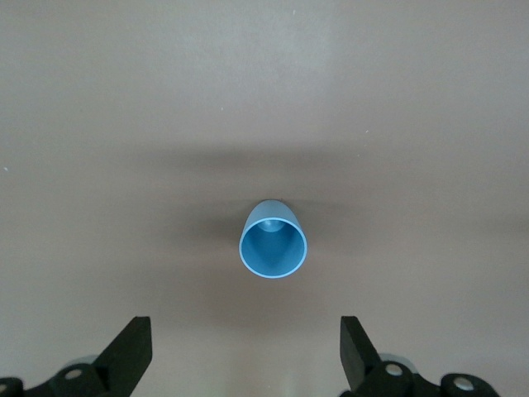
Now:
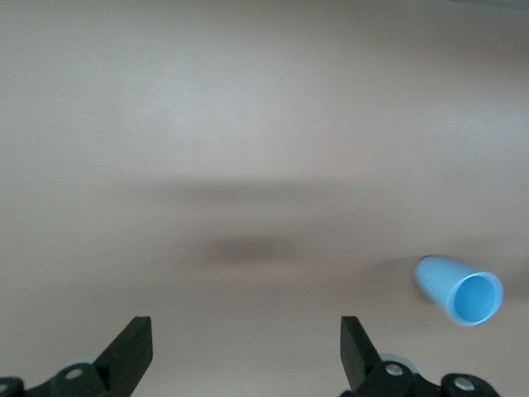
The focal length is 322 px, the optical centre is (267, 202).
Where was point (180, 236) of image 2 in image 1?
[381, 147]
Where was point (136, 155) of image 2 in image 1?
[348, 52]
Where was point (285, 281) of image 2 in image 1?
[482, 200]
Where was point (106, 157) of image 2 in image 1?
[315, 55]
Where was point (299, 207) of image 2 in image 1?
[516, 114]
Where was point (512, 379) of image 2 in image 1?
out of view
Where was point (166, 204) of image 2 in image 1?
[372, 110]
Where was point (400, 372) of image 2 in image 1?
on the gripper
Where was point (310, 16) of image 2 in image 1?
out of view
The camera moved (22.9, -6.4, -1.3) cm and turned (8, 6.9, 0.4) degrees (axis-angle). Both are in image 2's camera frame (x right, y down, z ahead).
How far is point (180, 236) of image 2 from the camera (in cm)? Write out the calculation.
Same point in image 1: (381, 147)
Lens distortion: small
With the camera's turn undone = (381, 147) rotated by (-8, -6.9, -0.4) degrees = (337, 193)
Disparity in x = 337 − 180 = 157 px
Pixels from centre = 337 − 267 = 70 px
Depth = (focal length × move right − pixels from centre × move ahead) / disparity = (322 × 22.9 − 70 × (-1.3)) / 157 = (7373.8 − (-91)) / 157 = 7464.8 / 157 = 47.5 cm
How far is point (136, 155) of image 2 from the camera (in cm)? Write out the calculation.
Same point in image 1: (348, 52)
Lens distortion: small
With the camera's turn undone = (348, 52) rotated by (-8, -6.9, -0.4) degrees = (304, 106)
Disparity in x = 304 − 136 = 168 px
Pixels from centre = 304 − 267 = 37 px
Depth = (focal length × move right − pixels from centre × move ahead) / disparity = (322 × 22.9 − 37 × (-1.3)) / 168 = (7373.8 − (-48.1)) / 168 = 7421.9 / 168 = 44.2 cm
